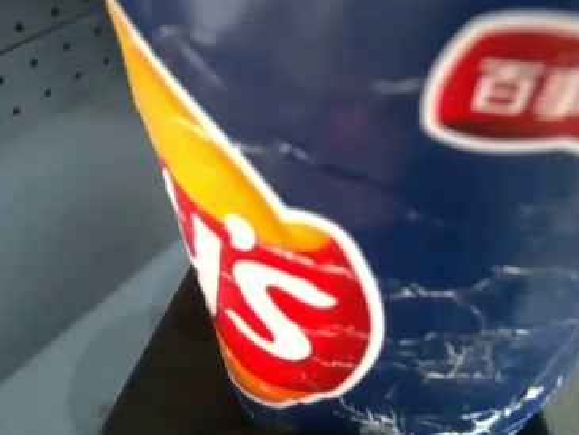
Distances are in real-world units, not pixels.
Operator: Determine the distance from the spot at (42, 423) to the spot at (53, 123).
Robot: approx. 21.1 cm
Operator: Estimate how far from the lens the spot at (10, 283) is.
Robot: approx. 28.0 cm
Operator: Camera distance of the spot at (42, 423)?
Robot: approx. 23.4 cm
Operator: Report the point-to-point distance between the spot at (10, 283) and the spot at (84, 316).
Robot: approx. 4.7 cm
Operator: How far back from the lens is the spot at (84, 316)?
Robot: approx. 26.9 cm
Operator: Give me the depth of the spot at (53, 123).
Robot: approx. 36.6 cm
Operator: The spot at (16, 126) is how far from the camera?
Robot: approx. 35.5 cm
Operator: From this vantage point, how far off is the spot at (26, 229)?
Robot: approx. 30.4 cm
